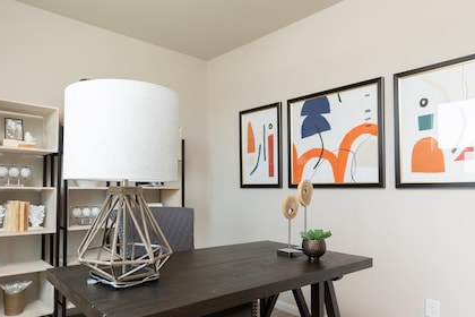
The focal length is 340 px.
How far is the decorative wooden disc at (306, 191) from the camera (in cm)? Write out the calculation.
Endpoints: (305, 179), (305, 207)
Actual span ≈ 15.5 cm
Apparent span = 207 - 179 = 28 px
Distance = focal length * actual span / apparent span = 340 * 15.5 / 28 = 188.2 cm
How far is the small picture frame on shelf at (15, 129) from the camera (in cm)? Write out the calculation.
Endpoints: (14, 118), (14, 140)
Actual span ≈ 16.4 cm
Apparent span = 140 - 118 = 22 px
Distance = focal length * actual span / apparent span = 340 * 16.4 / 22 = 253.5 cm
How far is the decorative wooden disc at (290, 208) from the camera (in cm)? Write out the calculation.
Endpoints: (290, 194), (290, 220)
Actual span ≈ 14.2 cm
Apparent span = 220 - 194 = 26 px
Distance = focal length * actual span / apparent span = 340 * 14.2 / 26 = 185.7 cm
